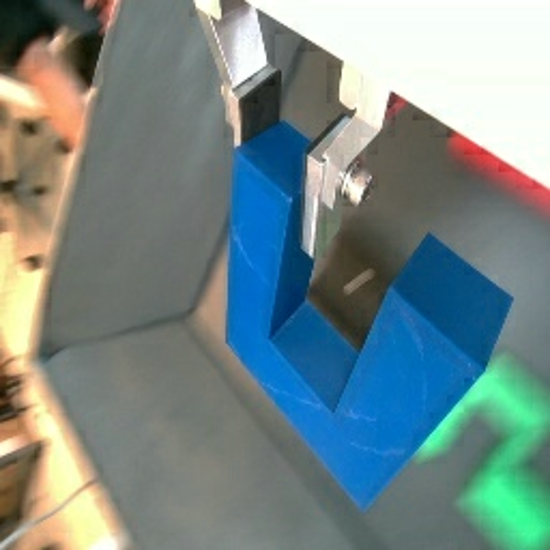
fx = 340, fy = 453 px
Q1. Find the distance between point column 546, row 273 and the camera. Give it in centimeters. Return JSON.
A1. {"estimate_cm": 32.6}

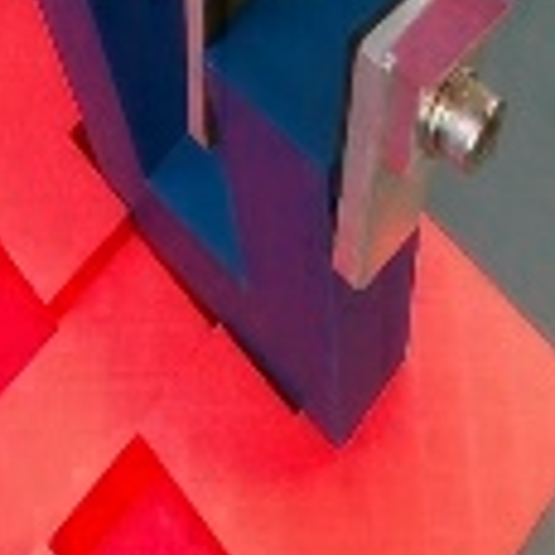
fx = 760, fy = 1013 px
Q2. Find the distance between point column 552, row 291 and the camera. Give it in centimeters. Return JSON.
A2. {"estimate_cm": 28.7}

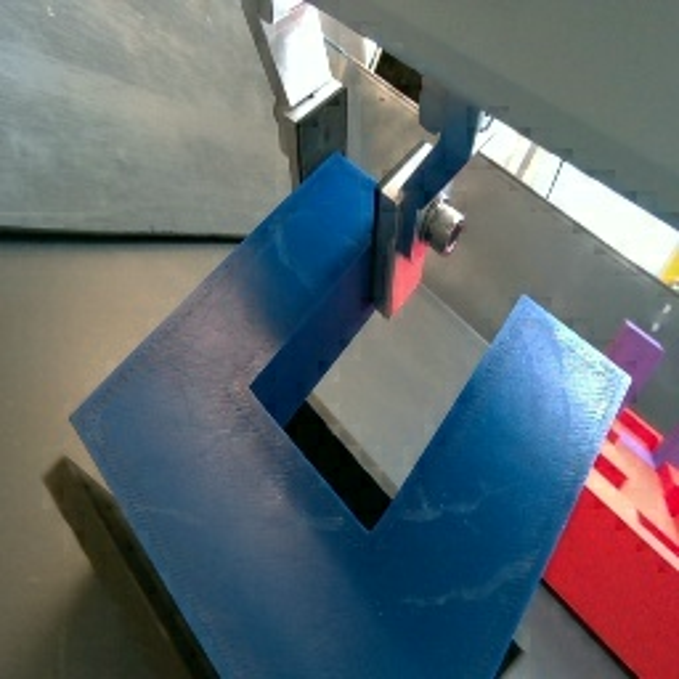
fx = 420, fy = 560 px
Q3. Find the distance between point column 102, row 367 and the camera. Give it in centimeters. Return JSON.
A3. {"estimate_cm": 19.1}

